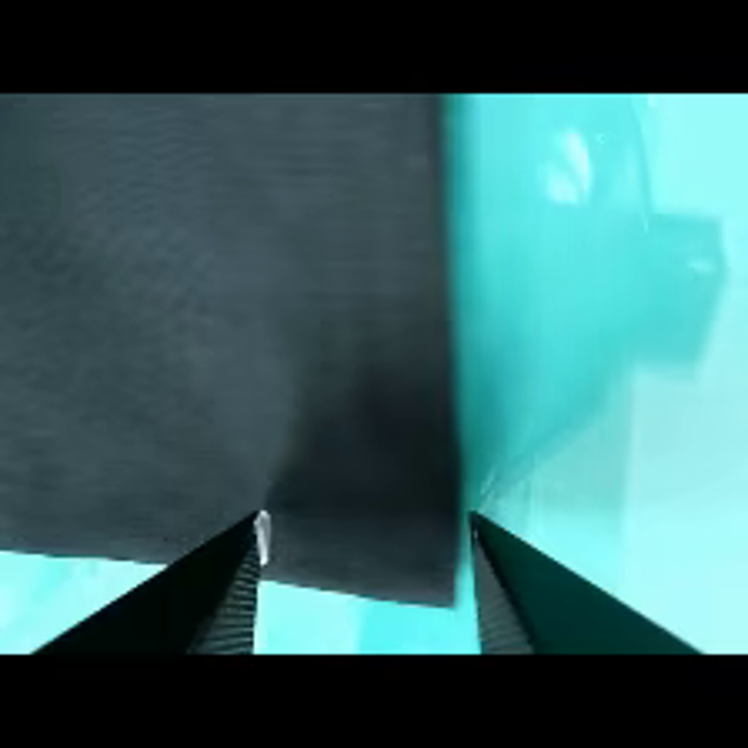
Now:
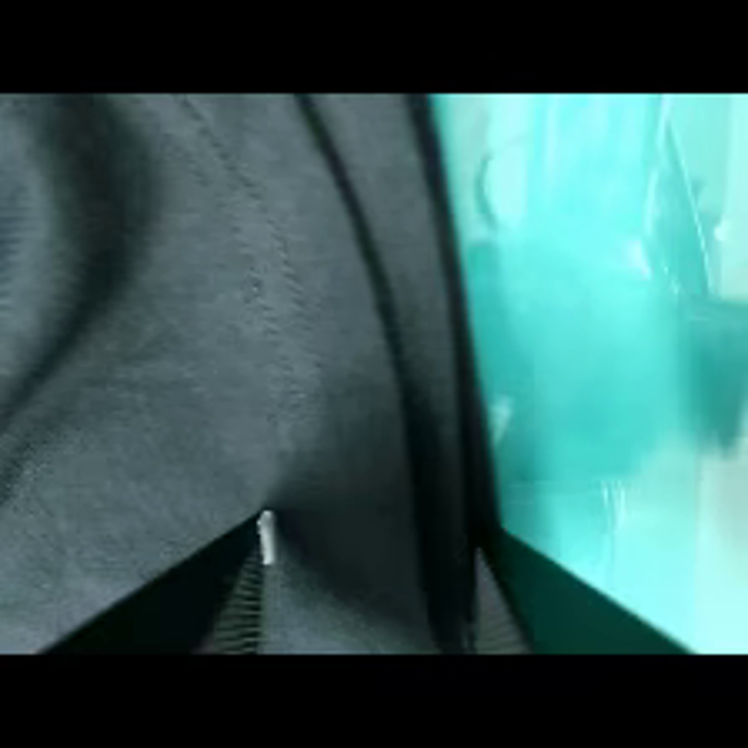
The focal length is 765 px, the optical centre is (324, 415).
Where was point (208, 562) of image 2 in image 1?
on the gripper
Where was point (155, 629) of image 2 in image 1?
on the gripper
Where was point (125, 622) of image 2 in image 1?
on the gripper
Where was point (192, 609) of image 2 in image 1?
on the gripper
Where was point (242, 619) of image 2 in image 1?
on the gripper
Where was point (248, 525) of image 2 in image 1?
on the gripper
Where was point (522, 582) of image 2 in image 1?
on the gripper
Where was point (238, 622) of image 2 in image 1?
on the gripper
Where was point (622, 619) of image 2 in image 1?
on the gripper
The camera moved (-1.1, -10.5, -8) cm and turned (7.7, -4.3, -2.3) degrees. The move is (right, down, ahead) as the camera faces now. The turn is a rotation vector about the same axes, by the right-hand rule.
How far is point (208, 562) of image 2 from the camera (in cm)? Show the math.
Same point in image 1: it moves with the camera, so can't triangulate
Estimated depth ≈ 13.7 cm
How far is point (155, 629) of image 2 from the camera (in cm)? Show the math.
Same point in image 1: it moves with the camera, so can't triangulate
Estimated depth ≈ 11.2 cm
